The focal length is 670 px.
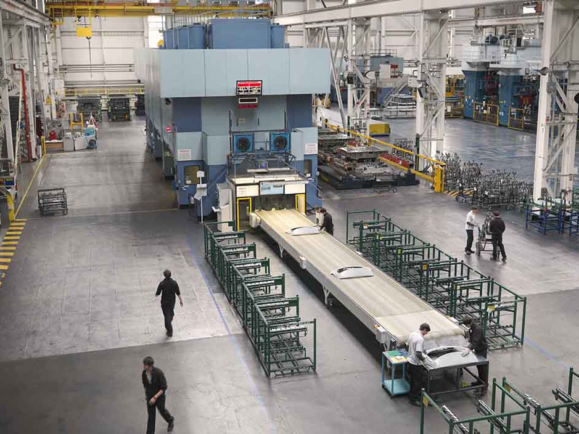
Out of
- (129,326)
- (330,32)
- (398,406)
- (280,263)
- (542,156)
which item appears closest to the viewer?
(398,406)

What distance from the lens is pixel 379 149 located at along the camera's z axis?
28.4 m

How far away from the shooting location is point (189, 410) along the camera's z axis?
10.7 m

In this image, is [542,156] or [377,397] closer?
[377,397]

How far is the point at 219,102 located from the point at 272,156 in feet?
8.55

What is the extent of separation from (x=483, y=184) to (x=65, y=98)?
129 ft

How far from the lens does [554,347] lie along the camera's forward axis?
12.8 m

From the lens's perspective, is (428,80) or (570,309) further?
(428,80)

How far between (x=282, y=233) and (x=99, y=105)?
127 ft

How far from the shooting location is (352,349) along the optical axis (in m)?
12.8

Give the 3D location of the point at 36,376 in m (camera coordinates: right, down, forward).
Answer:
(-4.47, 2.81, 11.94)

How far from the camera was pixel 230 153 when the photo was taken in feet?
73.1

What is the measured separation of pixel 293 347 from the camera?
12.5 metres

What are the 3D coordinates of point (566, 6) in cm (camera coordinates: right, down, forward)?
(831, -631, 2008)

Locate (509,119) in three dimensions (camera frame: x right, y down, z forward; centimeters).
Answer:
(1454, -641, 4431)

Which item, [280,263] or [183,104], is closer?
[280,263]

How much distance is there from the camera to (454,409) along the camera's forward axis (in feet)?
34.8

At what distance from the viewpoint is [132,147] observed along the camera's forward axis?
3872 centimetres

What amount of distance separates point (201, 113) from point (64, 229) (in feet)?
19.3

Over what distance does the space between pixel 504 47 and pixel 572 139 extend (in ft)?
73.4

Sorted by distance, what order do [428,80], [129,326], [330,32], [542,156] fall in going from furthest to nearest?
1. [330,32]
2. [428,80]
3. [542,156]
4. [129,326]

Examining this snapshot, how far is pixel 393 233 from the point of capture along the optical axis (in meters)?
17.5

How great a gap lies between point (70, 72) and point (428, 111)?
123 feet
